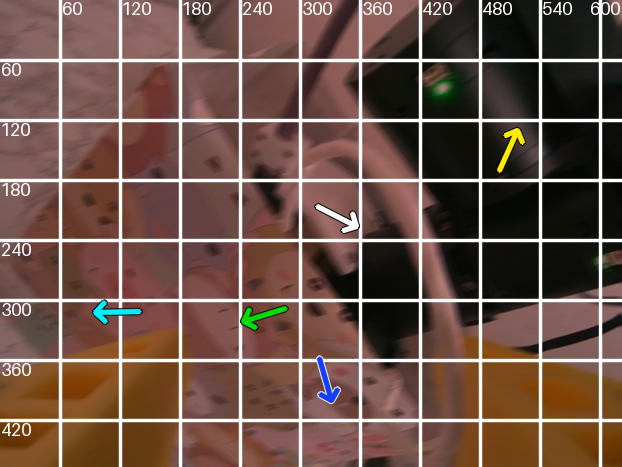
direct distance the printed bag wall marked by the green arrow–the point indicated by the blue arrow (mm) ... 54
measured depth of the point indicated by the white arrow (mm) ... 199
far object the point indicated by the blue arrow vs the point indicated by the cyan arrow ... point indicated by the cyan arrow
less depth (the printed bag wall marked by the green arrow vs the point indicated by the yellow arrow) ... point indicated by the yellow arrow
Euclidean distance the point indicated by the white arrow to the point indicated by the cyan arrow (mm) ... 160
